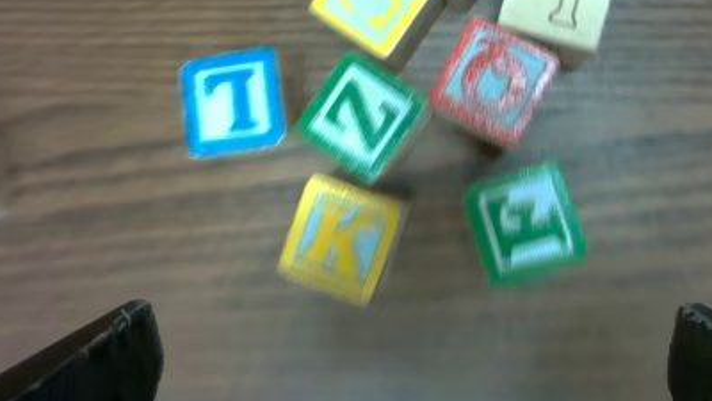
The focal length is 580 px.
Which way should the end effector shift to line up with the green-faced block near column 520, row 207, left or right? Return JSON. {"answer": "right"}
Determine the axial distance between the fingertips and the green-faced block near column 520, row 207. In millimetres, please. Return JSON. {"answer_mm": 69}
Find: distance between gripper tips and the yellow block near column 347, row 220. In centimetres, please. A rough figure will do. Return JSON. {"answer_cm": 8}
